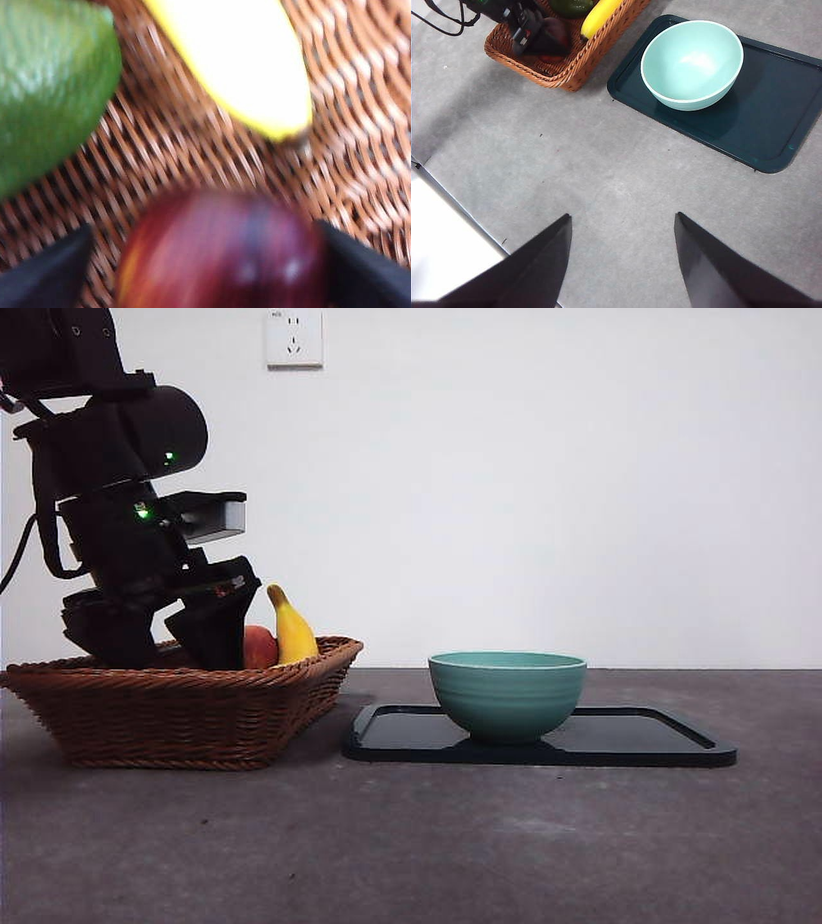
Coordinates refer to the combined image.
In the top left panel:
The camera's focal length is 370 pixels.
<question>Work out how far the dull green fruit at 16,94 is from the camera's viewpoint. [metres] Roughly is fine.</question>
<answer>Approx. 0.10 metres</answer>
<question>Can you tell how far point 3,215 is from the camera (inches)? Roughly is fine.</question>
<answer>Approx. 6 inches</answer>
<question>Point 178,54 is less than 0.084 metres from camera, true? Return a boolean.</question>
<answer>False</answer>
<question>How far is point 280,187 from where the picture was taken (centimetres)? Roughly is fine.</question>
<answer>Approx. 16 centimetres</answer>
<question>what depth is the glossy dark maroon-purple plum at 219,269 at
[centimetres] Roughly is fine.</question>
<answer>Approx. 9 centimetres</answer>
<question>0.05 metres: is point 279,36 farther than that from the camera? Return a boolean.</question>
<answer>True</answer>
